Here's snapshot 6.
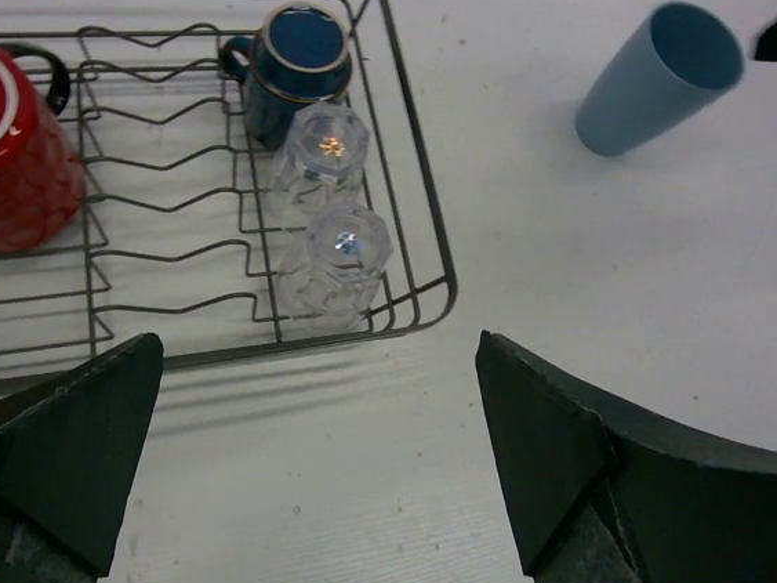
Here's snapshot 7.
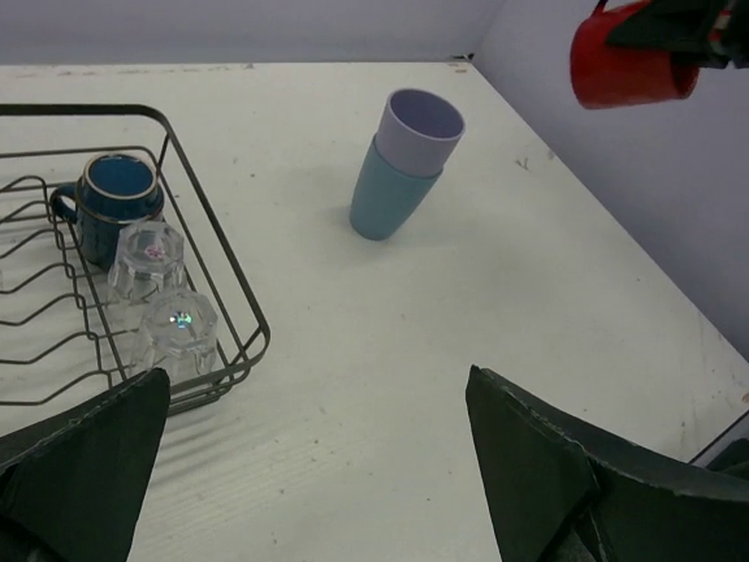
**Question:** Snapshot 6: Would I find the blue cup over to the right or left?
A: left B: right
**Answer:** B: right

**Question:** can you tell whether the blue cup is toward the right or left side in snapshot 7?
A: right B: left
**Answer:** B: left

